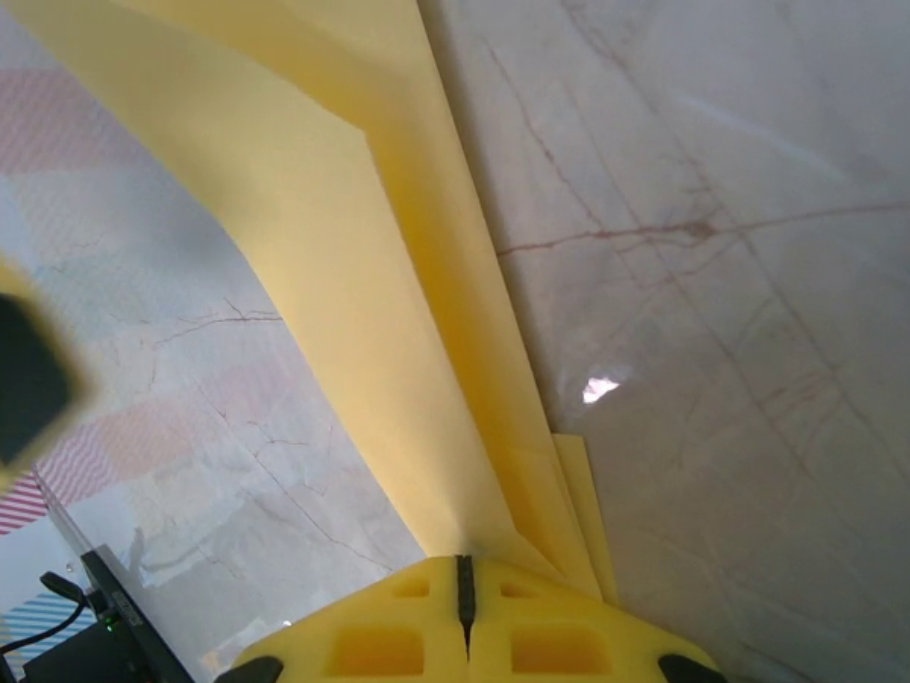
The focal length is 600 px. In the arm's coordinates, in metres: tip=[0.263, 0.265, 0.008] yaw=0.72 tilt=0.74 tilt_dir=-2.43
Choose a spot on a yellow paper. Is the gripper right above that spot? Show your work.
Yellow paper: at (323, 158)
Spot straight below the gripper: (481, 581)
Offset right in the picture ≈ -0.025 m
Offset up in the picture ≈ 0.063 m
Picture right, in the arm's axes = (cos(yaw), sin(yaw)) = (cos(0.72), sin(0.72)) = (0.752, 0.659)
Picture up, in the arm's axes = (-sin(yaw), cos(yaw)) = (-0.659, 0.752)
Move = offset right × picture right + offset up × picture up = -0.025 × (0.752, 0.659) + 0.063 × (-0.659, 0.752) = (-0.060, 0.031) m
New position = tip + move = (0.263, 0.265) + (-0.060, 0.031) = (0.203, 0.296) m
Distance to move = √((-0.060)² + 0.031²) = 0.068 m
Lined up (within 0.02 m)? 0.068 ≥ 0.02, so no
